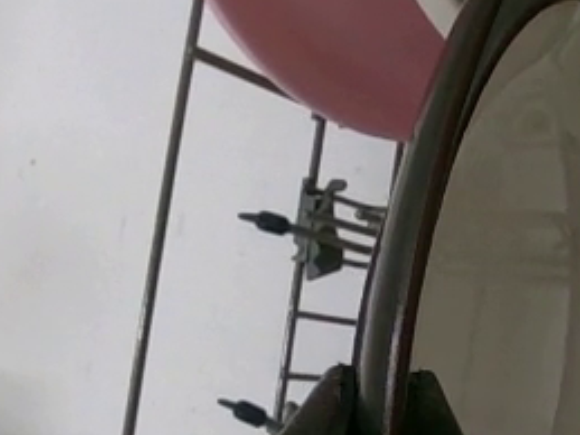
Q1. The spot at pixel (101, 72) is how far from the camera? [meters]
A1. 0.705 m

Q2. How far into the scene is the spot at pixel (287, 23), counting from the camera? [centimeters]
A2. 33.1 cm

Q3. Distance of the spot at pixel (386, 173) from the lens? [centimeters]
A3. 49.1 cm

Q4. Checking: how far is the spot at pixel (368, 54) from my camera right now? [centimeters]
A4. 35.0 cm

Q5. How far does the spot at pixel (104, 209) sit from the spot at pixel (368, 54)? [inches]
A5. 14.5 in

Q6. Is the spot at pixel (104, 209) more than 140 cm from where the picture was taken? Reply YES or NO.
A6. NO

